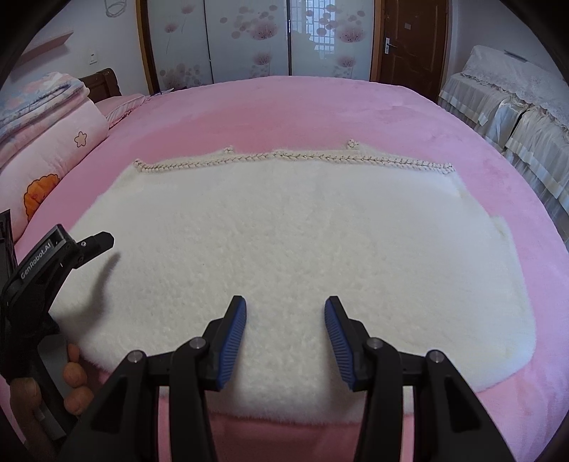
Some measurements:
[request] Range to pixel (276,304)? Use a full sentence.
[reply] Measured from the camera, pixel (276,304) is 161 mm away.
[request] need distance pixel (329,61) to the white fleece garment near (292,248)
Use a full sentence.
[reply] A string stretched from pixel (329,61) to the white fleece garment near (292,248) would measure 1948 mm.
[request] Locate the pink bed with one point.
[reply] (284,107)
